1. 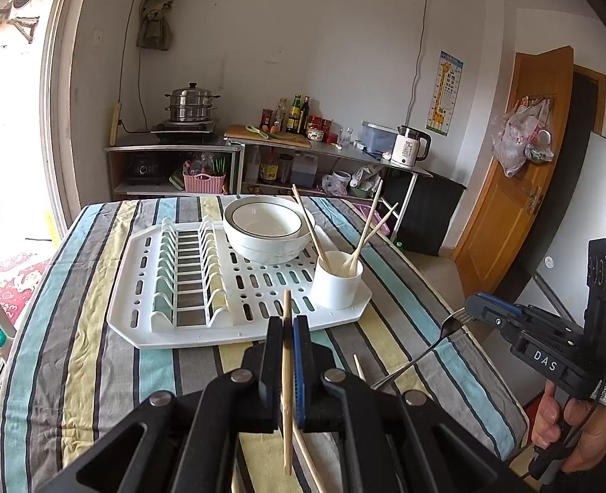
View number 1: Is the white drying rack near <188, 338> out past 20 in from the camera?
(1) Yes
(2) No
(2) No
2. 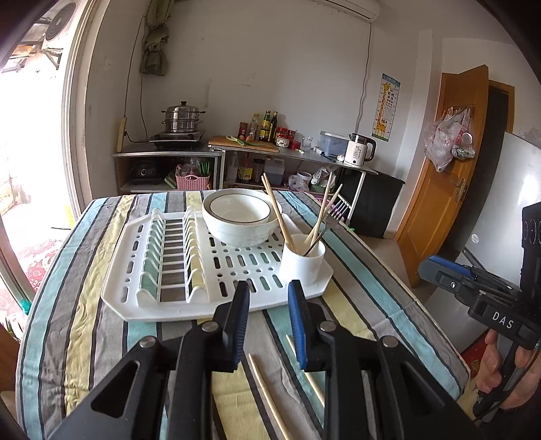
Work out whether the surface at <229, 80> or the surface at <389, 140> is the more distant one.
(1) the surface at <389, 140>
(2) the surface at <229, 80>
(1) the surface at <389, 140>
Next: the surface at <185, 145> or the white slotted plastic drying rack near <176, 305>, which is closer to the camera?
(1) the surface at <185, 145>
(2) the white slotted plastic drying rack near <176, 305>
(2) the white slotted plastic drying rack near <176, 305>
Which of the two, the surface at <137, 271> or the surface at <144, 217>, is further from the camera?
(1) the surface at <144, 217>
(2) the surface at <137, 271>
(1) the surface at <144, 217>
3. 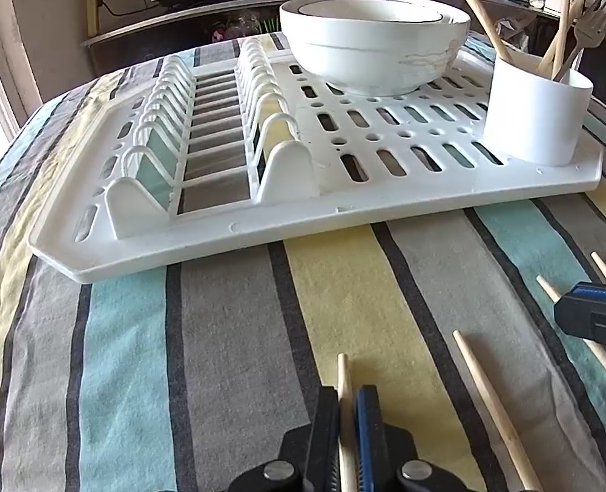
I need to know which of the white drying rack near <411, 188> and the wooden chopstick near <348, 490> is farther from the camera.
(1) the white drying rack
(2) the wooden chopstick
(1) the white drying rack
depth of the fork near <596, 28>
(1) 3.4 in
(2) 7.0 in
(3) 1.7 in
(2) 7.0 in
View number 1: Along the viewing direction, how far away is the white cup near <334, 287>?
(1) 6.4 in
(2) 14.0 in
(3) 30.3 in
(2) 14.0 in
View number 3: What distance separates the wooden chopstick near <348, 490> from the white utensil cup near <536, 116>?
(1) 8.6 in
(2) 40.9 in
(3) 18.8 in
(1) 8.6 in
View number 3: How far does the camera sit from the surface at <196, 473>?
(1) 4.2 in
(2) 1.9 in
(1) 4.2 in
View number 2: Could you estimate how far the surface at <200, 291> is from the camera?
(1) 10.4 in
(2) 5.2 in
(1) 10.4 in
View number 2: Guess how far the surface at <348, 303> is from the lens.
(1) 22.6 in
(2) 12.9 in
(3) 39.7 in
(2) 12.9 in
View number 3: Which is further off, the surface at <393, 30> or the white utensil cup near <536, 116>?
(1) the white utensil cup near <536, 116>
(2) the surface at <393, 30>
(2) the surface at <393, 30>
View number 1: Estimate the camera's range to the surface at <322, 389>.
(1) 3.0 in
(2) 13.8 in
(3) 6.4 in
(1) 3.0 in
